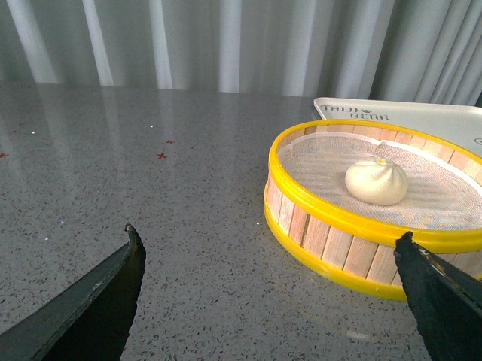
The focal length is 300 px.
Looking at this image, would you say the bun at (376, 180) sits to the right of the gripper?
[A] No
[B] Yes
[B] Yes
Can you tell me whether moving the gripper 400 mm forward would bring its fingertips beyond the bun at (376, 180)?
[A] No
[B] Yes
[B] Yes
Is it more than 90 mm in a straight line from the gripper's fingertips to the basket at (331, 234)?
[A] Yes
[B] No
[A] Yes
